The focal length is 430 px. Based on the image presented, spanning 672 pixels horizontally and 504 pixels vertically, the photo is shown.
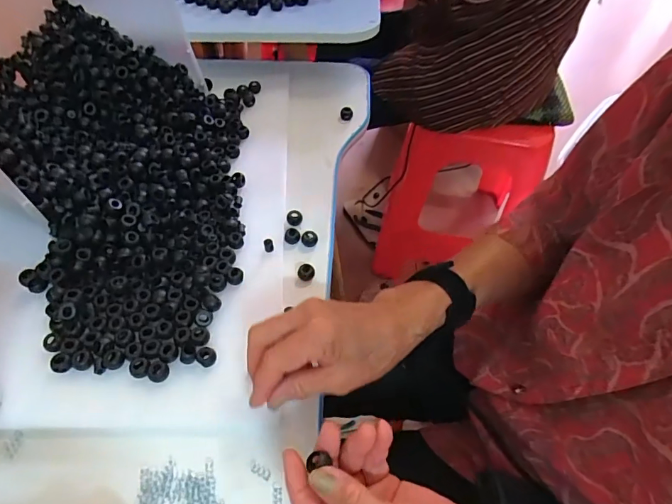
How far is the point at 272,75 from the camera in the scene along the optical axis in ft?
2.163

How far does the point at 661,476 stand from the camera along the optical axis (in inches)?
10.25

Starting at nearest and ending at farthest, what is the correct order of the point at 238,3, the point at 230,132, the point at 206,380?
the point at 206,380
the point at 230,132
the point at 238,3

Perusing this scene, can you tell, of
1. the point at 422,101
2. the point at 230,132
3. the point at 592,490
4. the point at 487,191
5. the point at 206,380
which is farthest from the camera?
the point at 487,191

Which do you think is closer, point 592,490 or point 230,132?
point 592,490

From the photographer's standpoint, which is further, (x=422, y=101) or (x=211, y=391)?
(x=422, y=101)

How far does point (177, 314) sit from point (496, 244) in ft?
0.981

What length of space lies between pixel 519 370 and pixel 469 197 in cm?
110.6

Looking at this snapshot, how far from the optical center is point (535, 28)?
74.3 centimetres

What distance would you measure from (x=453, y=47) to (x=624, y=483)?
0.735 metres

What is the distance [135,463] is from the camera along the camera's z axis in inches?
13.02

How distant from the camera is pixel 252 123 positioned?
1.908 ft

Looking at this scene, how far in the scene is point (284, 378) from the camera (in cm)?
31.8

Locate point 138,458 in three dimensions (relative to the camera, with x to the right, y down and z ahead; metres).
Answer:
(-0.160, 0.167, 0.333)

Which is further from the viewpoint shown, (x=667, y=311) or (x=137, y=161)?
(x=137, y=161)

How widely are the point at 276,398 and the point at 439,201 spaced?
1.197 m

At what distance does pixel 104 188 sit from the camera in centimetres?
44.2

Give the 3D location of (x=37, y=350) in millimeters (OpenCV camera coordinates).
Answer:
(-273, 90, 374)

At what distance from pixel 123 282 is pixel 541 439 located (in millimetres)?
397

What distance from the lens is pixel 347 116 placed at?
2.012 feet

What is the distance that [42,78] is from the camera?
51.5 centimetres

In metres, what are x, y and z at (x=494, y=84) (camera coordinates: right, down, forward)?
(0.279, -0.294, 0.805)

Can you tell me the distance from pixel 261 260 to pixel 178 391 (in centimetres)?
15.5
